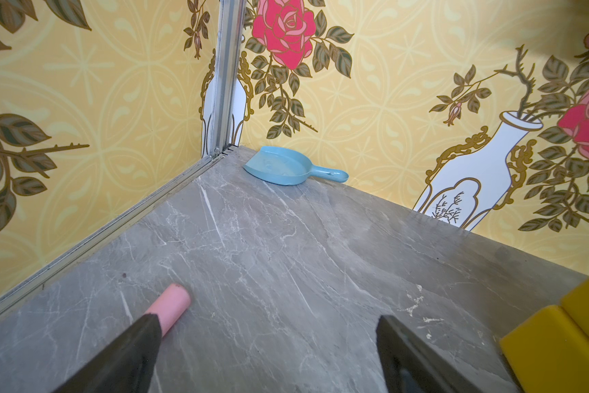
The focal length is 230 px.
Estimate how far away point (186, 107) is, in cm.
42.1
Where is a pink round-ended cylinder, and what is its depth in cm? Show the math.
Location: (172, 306)
Opposite edges: (157, 298), (180, 317)
Apparent size = √((180 - 157)² + (317 - 298)²) = 30 px
Physical size ≈ 2.5 cm
Distance = focal length × physical size / apparent size = 230 × 2.5 / 30 = 19.2 cm
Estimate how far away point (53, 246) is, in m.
0.28
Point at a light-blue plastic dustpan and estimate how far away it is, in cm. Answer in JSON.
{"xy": [278, 168], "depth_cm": 45.7}
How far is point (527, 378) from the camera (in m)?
0.21
